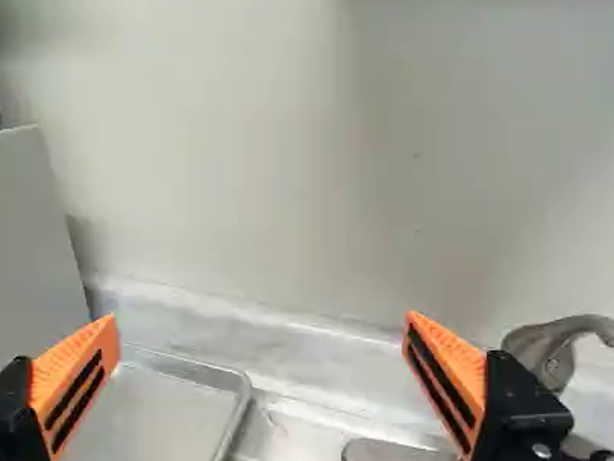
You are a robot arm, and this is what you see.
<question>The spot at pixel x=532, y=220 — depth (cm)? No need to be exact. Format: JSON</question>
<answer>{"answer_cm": 37}</answer>
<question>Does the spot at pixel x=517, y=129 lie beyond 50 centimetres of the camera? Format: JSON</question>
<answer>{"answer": false}</answer>
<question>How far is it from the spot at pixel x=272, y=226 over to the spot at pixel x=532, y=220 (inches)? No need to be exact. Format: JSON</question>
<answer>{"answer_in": 10}</answer>
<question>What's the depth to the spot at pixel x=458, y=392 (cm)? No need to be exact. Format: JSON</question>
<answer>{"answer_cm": 14}</answer>
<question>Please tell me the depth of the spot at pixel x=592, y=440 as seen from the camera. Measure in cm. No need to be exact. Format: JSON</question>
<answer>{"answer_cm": 41}</answer>
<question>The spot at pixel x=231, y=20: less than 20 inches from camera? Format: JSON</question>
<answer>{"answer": true}</answer>
